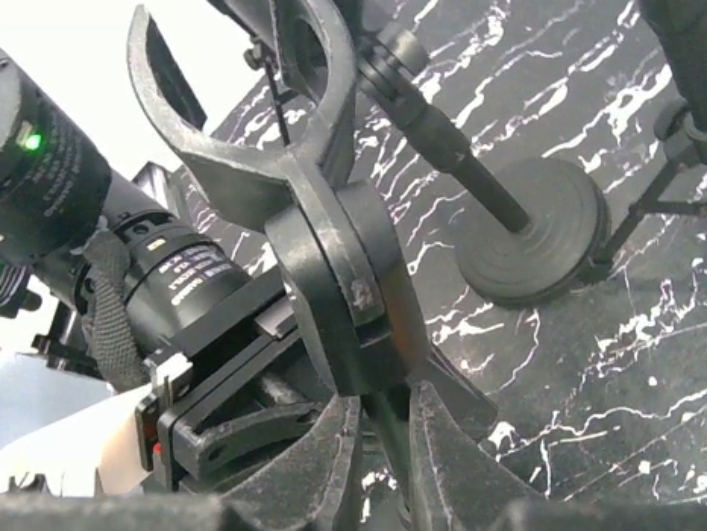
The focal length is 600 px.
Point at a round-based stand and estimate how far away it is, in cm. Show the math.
Pixel: (516, 269)
Opposite edges: (478, 291), (584, 173)
Size in the image = sqrt((584 - 478)**2 + (291 - 173)**2) = 159 px
True size ~ 10.6 cm
Distance = focal length * true size / size in the image = 600 * 10.6 / 159 = 40.0 cm
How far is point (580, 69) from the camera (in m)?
0.44
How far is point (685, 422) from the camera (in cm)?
32.6
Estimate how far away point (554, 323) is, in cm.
39.0
